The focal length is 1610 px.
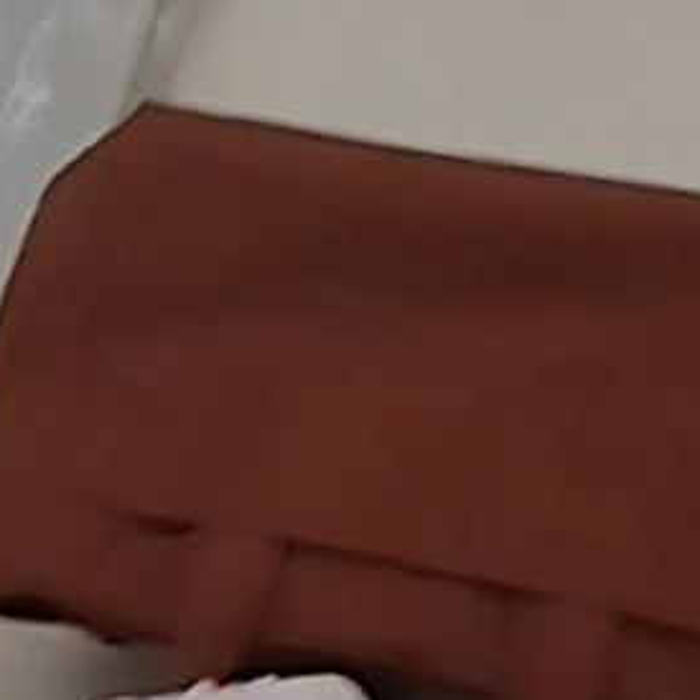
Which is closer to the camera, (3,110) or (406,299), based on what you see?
(406,299)

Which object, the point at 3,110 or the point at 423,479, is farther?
the point at 3,110

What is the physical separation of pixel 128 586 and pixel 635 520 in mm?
157

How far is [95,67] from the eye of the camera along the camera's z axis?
2.306 ft

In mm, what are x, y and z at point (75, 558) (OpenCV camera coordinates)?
(-85, 65, 509)

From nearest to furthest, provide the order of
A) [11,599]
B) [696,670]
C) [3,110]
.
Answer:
[696,670], [11,599], [3,110]

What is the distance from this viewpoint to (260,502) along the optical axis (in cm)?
50.4

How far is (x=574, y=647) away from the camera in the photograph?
0.47 m

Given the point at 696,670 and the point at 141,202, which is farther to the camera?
the point at 141,202

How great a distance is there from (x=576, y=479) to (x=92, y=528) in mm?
151

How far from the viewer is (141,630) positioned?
50.2 centimetres

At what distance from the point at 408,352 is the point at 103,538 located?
111 mm

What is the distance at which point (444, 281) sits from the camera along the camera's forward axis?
50.5cm

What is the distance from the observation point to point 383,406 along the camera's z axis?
0.50 metres

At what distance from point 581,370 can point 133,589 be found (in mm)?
153

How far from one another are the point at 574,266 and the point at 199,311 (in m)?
0.12

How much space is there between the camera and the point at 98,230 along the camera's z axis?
53.7cm

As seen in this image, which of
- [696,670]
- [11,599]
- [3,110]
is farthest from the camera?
[3,110]

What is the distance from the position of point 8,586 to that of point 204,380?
8.9cm

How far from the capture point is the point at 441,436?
495 mm

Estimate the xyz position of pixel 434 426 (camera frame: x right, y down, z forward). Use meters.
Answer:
(0.026, 0.023, 0.496)

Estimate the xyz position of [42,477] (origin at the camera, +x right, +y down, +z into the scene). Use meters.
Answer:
(-0.097, 0.040, 0.515)

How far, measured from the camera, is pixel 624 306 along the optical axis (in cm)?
48.4
